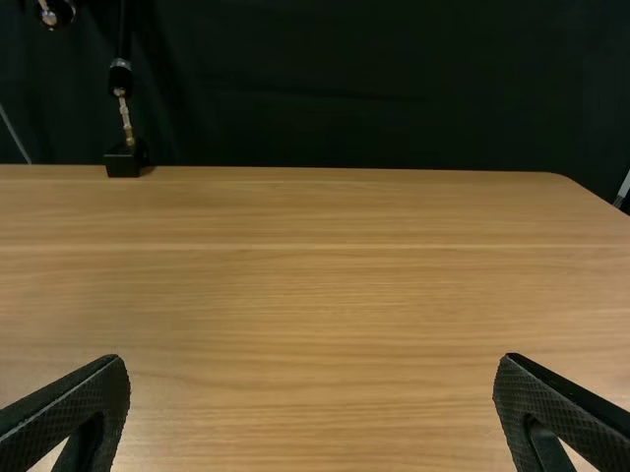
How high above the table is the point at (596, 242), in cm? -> ~0.0 centimetres
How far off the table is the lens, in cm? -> ~23.0 centimetres
